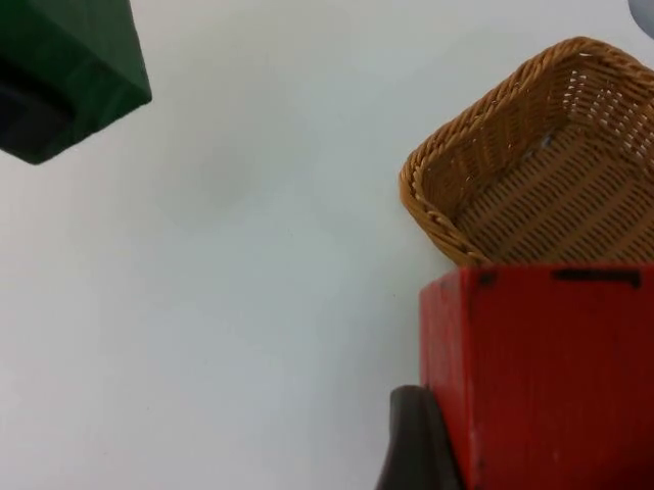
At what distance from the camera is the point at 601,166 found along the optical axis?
45.0 cm

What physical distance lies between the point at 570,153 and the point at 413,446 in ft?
1.351

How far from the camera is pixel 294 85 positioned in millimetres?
493

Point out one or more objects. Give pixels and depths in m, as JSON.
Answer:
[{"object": "basket", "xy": [440, 219], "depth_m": 0.372}, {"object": "red cube", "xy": [547, 378], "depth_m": 0.086}, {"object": "green cube", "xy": [66, 62], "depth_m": 0.167}]

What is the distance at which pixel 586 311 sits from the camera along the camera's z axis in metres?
0.089

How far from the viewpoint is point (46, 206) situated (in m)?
0.448

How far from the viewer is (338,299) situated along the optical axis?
420mm

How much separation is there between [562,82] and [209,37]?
0.276 metres

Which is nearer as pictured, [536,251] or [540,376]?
[540,376]

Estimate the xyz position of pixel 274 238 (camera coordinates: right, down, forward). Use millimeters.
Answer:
(-36, -17, 439)

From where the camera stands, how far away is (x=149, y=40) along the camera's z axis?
0.510m

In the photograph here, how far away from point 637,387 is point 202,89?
0.455m

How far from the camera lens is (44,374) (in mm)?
399

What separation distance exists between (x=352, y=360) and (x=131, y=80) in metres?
0.259

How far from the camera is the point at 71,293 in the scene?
0.421 metres

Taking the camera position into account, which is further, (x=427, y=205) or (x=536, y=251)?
(x=536, y=251)

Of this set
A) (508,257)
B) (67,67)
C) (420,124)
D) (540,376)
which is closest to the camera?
(540,376)

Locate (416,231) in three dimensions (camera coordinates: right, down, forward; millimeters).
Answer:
(64, -22, 441)
